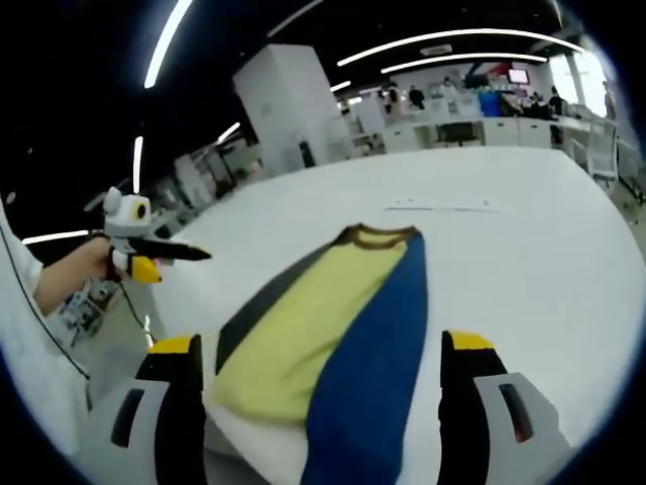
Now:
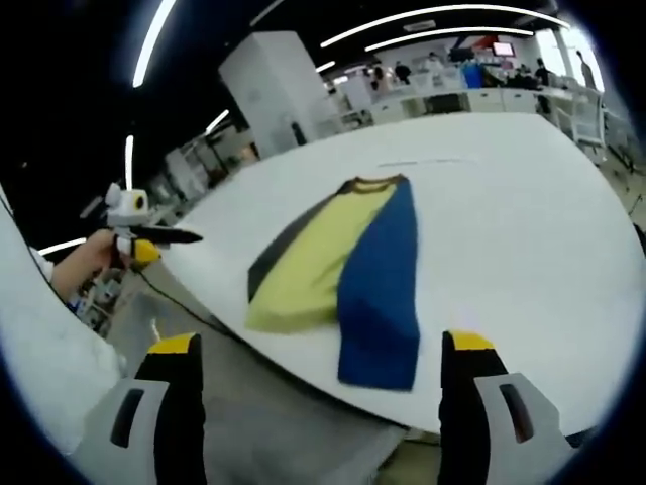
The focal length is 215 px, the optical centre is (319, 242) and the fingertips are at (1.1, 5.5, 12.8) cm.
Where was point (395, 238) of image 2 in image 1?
[398, 321]
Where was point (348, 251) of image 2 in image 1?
[335, 337]
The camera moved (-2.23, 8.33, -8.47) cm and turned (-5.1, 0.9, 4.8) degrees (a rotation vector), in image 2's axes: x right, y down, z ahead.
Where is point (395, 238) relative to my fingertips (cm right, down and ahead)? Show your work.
In image 1: (398, 321)
Lens distortion: too large to triangulate
Depth: about 32.0 cm
Right of the camera: about 11.7 cm
Down from the camera: about -0.5 cm
From the fingertips = (right, down, depth) - fingertips = (11.7, -0.5, 32.0) - (1.1, 5.5, 12.8) = (10.6, -6.0, 19.2) cm
Would closing now pinch that exact spot? no
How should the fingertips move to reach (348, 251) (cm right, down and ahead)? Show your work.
In image 1: (335, 337)
Lens distortion: too large to triangulate
Depth: about 35.9 cm
Right of the camera = (x - centre x) * depth / focal length = (348 - 319) * 35.9 / 215 = 4.8 cm
Down from the camera = (y - centre y) * depth / focal length = (251 - 242) * 35.9 / 215 = 1.5 cm
From the fingertips = (right, down, depth) - fingertips = (4.8, 1.5, 35.9) - (1.1, 5.5, 12.8) = (3.7, -4.0, 23.1) cm
Would closing now pinch that exact spot? no
